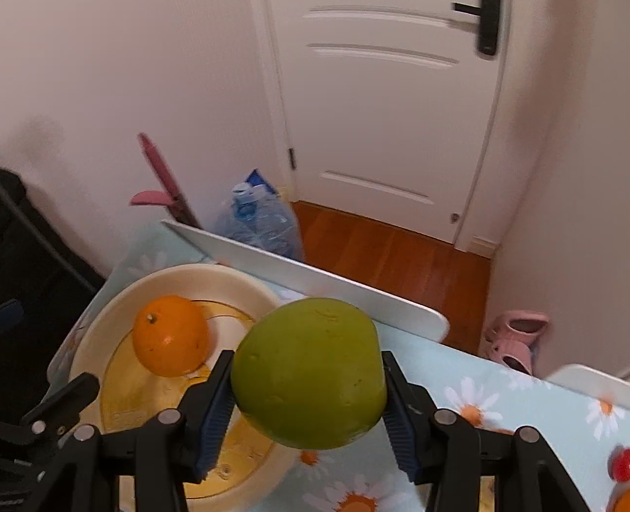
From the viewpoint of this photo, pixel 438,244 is 1221 millimeters away.
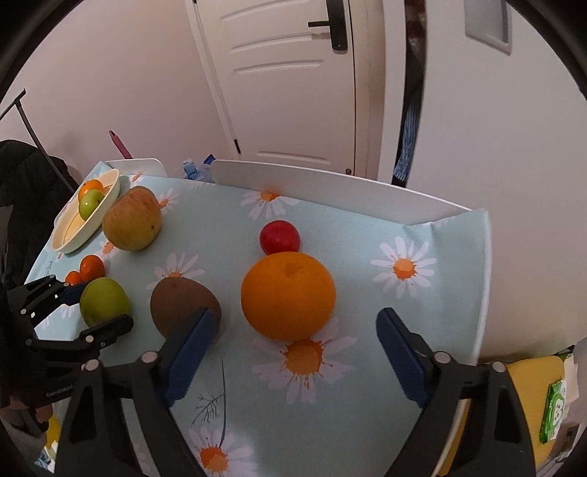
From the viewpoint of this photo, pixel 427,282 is 142 millimeters away.
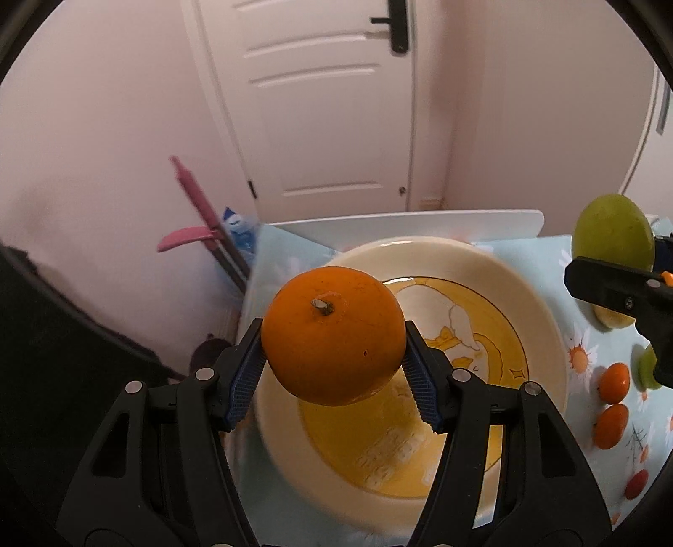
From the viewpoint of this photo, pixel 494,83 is 527 millimeters away.
